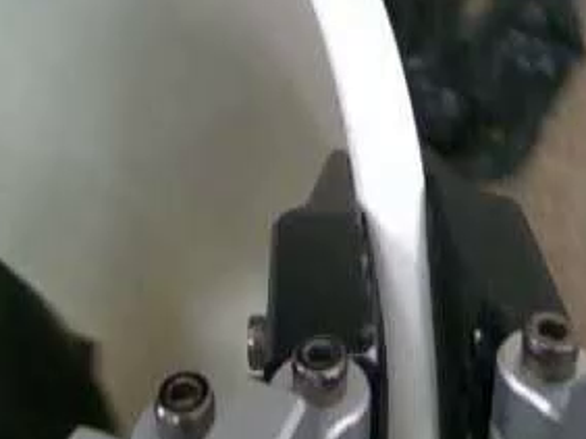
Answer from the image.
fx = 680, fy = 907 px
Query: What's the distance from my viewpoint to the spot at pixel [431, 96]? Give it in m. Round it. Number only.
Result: 0.41
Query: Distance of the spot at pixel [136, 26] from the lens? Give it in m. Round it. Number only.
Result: 0.20
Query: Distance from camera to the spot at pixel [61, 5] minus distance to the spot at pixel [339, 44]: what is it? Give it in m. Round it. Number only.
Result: 0.08
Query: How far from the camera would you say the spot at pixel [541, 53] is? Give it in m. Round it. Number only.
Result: 0.40
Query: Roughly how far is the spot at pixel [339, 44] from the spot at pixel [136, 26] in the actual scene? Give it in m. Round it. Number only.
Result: 0.10
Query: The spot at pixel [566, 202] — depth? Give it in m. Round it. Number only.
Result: 0.38
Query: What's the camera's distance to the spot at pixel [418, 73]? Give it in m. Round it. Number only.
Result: 0.41
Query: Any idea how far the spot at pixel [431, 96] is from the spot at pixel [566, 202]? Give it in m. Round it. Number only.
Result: 0.09
